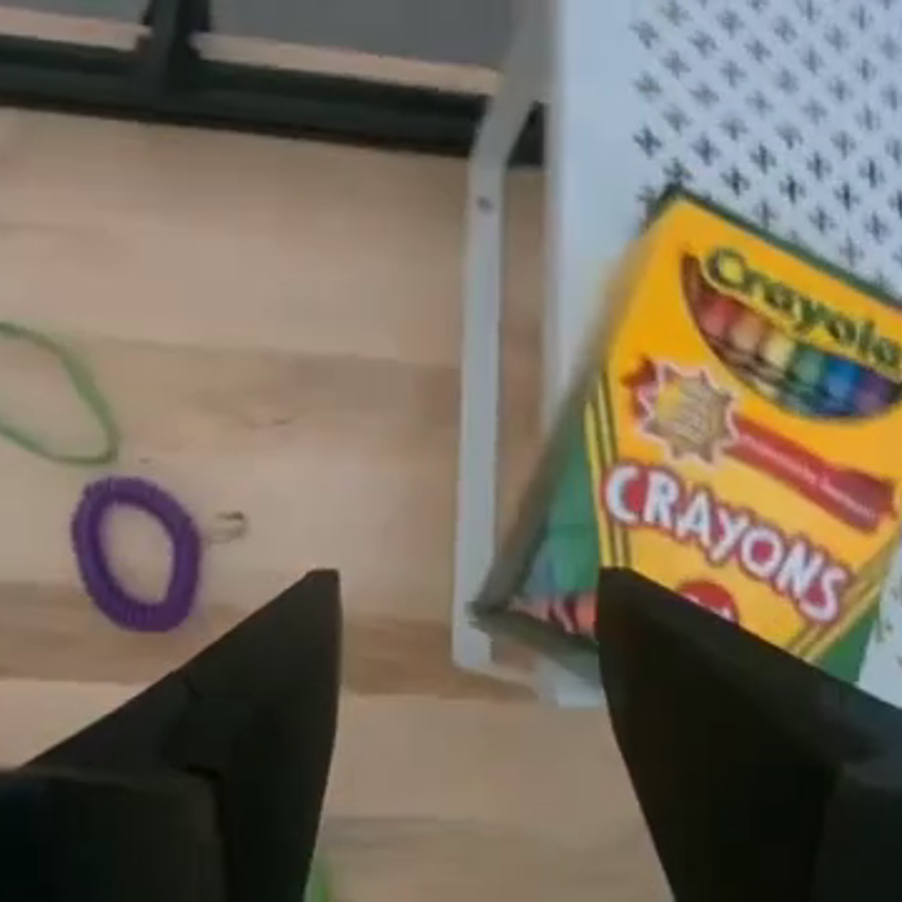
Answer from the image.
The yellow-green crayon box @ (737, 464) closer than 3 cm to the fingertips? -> nope
